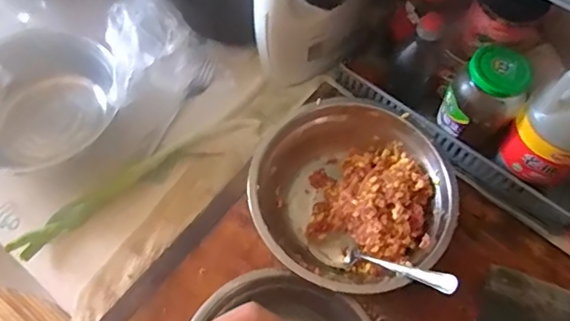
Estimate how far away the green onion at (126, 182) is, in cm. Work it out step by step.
Edges: (12, 250), (244, 118)
Actual span across the view ≈ 32.6 cm
Span in the image = √((244 - 12)² + (250 - 118)²) = 267 px
Focal length ≈ 490 px
Depth = focal length × actual span / span in the image = 490 × 32.6 / 267 = 59.8 cm
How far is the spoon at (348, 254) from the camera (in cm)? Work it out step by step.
Edges: (307, 239), (456, 289)
Actual span across the view ≈ 15.4 cm
Span in the image = √((456 - 307)² + (289 - 239)²) = 157 px
Depth = focal length × actual span / span in the image = 490 × 15.4 / 157 = 48.1 cm
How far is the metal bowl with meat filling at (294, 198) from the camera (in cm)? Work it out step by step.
Edges: (247, 196), (459, 196)
Actual span across the view ≈ 22.7 cm
Span in the image = 459 - 247 = 212 px
Depth = focal length × actual span / span in the image = 490 × 22.7 / 212 = 52.5 cm
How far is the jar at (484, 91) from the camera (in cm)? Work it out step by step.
Edges: (519, 52), (454, 137)
Actual span across the view ≈ 12.1 cm
Span in the image = √((519 - 454)² + (137 - 52)²) = 107 px
Depth = focal length × actual span / span in the image = 490 × 12.1 / 107 = 55.4 cm
